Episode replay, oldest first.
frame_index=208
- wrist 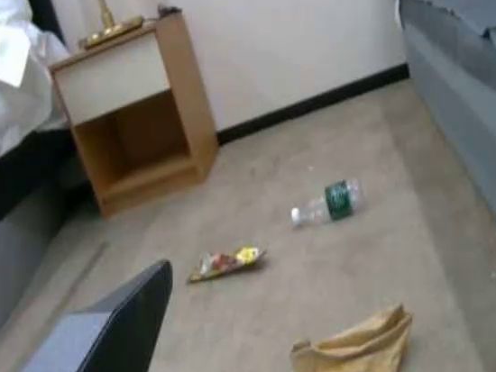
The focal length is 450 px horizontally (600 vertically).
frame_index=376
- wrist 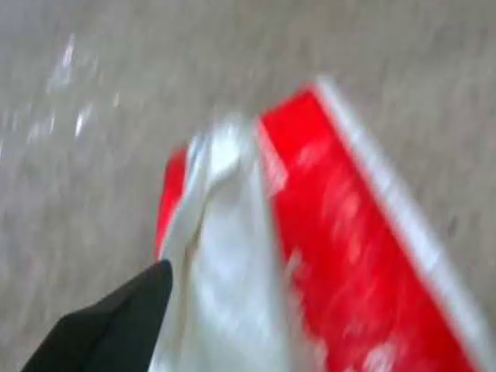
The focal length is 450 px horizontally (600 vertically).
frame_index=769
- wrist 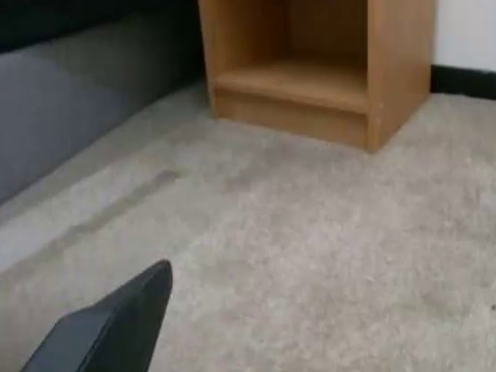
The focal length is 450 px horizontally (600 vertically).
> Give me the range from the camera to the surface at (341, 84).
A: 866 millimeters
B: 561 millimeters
A: 866 millimeters
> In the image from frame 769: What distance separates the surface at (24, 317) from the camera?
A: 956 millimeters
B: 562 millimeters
B: 562 millimeters
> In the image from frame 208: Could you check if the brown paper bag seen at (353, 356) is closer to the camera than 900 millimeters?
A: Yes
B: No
A: Yes
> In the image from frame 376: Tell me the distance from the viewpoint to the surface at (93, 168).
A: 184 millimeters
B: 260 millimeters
A: 184 millimeters
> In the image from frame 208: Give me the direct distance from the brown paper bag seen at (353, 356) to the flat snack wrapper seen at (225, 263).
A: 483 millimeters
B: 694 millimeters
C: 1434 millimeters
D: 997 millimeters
A: 483 millimeters
